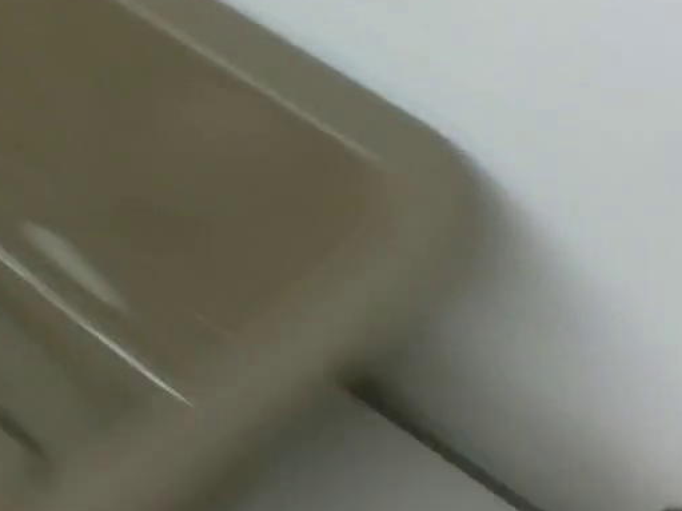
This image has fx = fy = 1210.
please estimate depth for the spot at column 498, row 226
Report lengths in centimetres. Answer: 25.0 cm
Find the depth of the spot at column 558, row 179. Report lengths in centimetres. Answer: 23.1 cm
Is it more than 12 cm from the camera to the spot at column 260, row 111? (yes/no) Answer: Yes
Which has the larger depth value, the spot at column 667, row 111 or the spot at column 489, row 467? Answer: The spot at column 489, row 467
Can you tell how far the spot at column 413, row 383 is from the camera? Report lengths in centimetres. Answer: 30.4 cm
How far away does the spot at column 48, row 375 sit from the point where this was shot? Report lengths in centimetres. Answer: 29.1 cm
